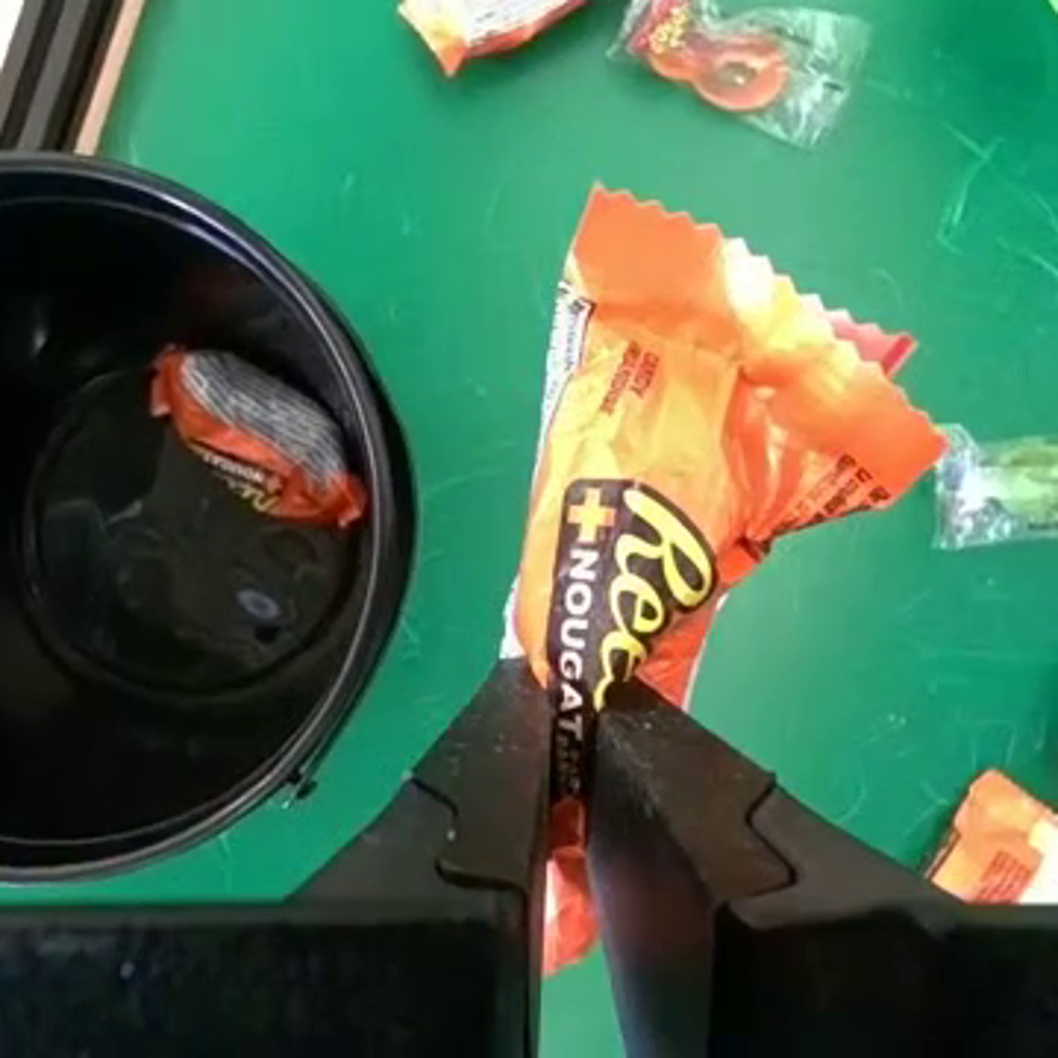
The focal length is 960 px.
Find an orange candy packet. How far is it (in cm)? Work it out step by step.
Position in the image: (257, 427)
Edge pixels: (171, 346), (350, 520)
Span in pixels = √((350 − 171)² + (520 − 346)²) = 250 px
True span ≈ 7.2 cm
Distance from the camera = focal length × true span / span in pixels = 960 × 7.2 / 250 = 27.6 cm
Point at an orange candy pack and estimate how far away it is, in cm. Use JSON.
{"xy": [736, 430], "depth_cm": 10.4}
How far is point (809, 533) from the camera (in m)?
0.302
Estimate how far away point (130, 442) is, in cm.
29.6
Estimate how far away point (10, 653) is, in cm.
28.4
